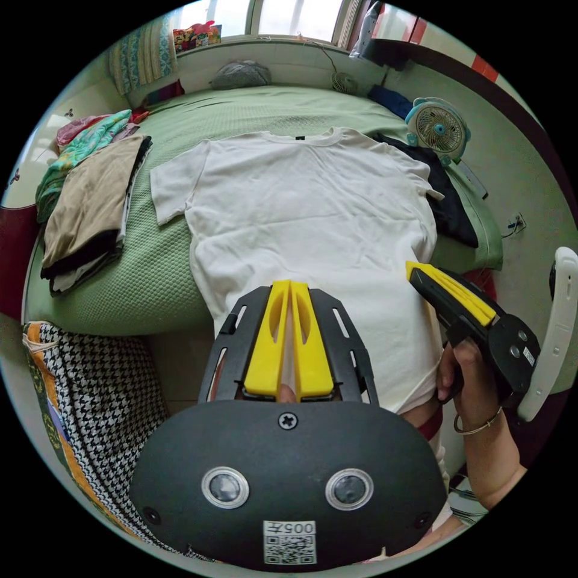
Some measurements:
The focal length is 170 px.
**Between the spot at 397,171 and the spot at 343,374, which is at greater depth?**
spot at 397,171

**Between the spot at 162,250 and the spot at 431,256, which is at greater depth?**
spot at 431,256

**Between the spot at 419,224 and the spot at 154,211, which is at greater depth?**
spot at 419,224

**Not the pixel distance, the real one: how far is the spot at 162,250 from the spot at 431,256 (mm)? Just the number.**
442

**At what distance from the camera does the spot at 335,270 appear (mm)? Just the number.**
191

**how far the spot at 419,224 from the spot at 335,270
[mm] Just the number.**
196

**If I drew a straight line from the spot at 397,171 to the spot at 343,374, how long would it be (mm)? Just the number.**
412

